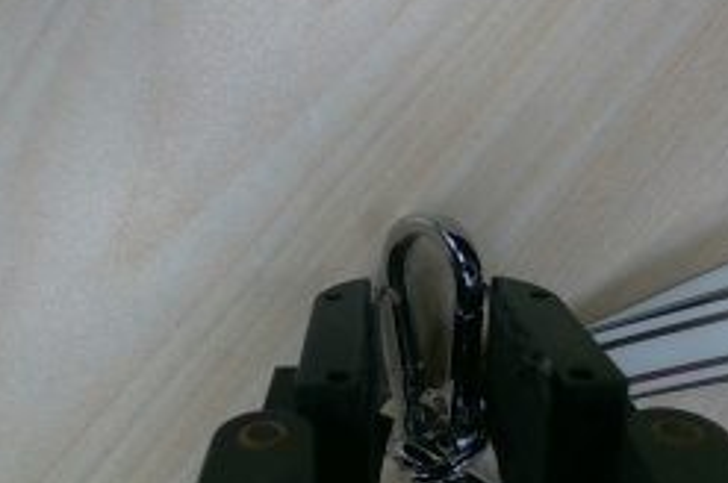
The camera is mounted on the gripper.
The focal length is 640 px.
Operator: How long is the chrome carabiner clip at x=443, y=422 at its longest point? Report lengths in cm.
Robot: 4.0 cm
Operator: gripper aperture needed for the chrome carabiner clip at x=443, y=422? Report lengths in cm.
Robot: 1.2 cm
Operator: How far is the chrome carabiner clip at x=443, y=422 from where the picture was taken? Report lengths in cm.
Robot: 9.5 cm
